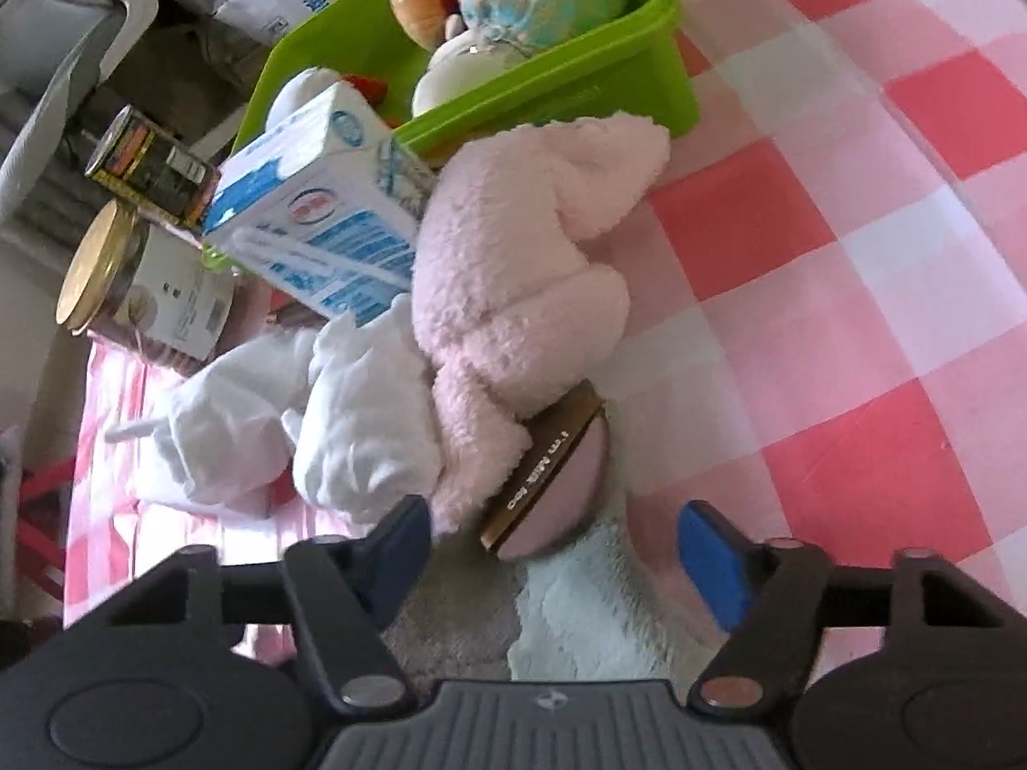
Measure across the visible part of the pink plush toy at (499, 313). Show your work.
Real size ≈ 6.7 cm
Endpoints: (411, 291), (618, 344)
Size in pixels = sqrt((618 - 411)^2 + (344 - 291)^2) = 214 px
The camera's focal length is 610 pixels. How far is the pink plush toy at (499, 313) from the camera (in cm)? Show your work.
Depth = focal length * real size / size in pixels = 610 * 6.7 / 214 = 19.1 cm
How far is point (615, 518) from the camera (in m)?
0.186
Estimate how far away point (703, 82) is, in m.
0.244
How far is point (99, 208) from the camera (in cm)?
126.5
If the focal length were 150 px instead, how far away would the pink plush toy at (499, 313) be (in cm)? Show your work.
Depth = focal length * real size / size in pixels = 150 * 6.7 / 214 = 4.7 cm
